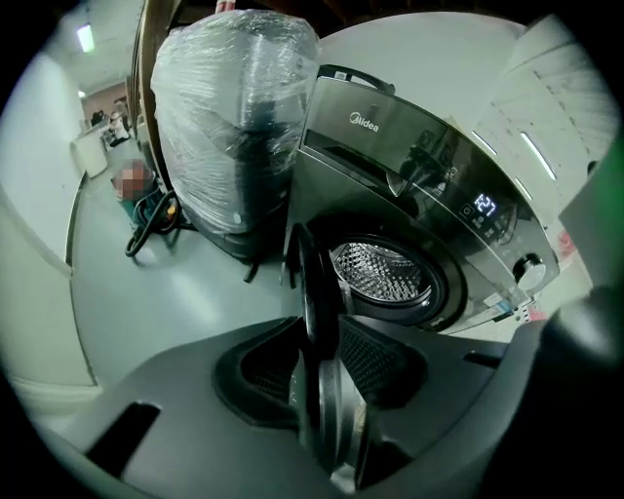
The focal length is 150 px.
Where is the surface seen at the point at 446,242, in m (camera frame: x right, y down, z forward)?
(0.214, -0.009, 0.191)

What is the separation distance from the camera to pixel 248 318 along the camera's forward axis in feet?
2.22

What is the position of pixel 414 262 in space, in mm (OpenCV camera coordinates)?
(197, 29, 254)

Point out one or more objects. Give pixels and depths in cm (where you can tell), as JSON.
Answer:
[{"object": "door", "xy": [312, 282]}, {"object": "washing machine", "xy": [420, 176], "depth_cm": 16.5}]

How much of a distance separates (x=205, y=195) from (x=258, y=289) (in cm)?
53.5

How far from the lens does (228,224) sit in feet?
1.99

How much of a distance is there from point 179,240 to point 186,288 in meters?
0.37

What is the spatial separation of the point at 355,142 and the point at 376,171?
5.4 cm

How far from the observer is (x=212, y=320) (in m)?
0.63

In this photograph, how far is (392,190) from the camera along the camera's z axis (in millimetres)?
200

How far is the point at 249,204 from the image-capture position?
22.83 inches

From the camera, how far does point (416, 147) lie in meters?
0.15

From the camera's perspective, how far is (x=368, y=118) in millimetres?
160

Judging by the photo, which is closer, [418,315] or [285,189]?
[418,315]

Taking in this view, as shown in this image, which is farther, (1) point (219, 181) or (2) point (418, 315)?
(1) point (219, 181)

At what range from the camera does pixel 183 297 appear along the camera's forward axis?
2.132ft

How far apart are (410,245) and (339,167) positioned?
18.6 centimetres

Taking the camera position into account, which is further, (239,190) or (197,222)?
(197,222)
